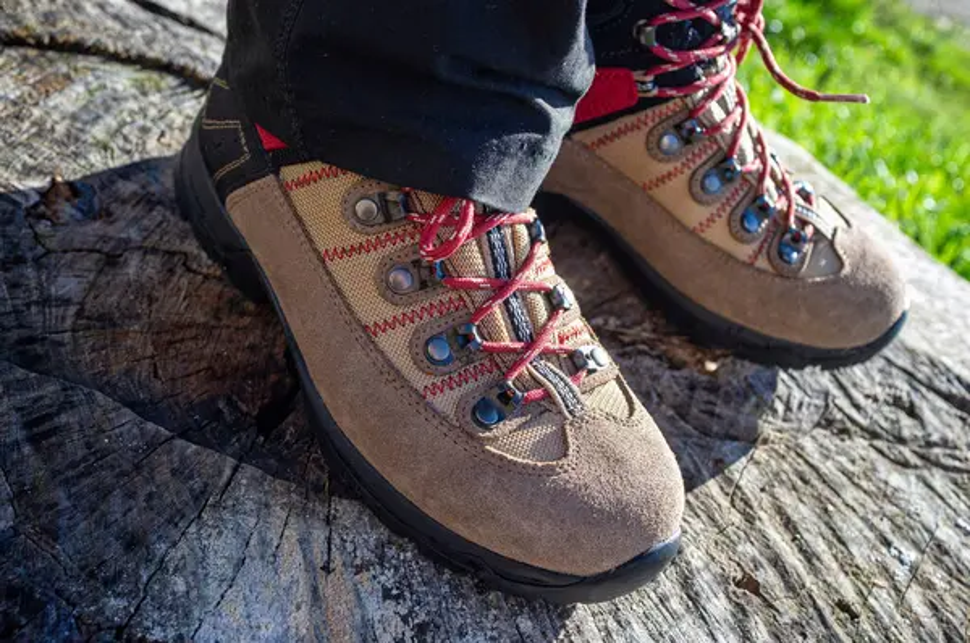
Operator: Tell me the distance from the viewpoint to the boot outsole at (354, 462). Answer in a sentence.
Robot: In camera coordinates, the boot outsole at (354, 462) has a depth of 56.2 cm.
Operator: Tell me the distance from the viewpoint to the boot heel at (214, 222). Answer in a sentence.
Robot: In camera coordinates, the boot heel at (214, 222) has a depth of 62.6 cm.
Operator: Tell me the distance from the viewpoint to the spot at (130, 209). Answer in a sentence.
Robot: In camera coordinates, the spot at (130, 209) has a depth of 65.0 cm.
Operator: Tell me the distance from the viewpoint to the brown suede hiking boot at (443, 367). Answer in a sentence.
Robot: In camera coordinates, the brown suede hiking boot at (443, 367) has a depth of 55.6 cm.
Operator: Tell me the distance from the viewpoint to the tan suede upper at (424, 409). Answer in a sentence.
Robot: In camera coordinates, the tan suede upper at (424, 409) has a depth of 55.3 cm.
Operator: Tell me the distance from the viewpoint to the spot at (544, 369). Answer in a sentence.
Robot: In camera coordinates, the spot at (544, 369) has a depth of 56.2 cm.
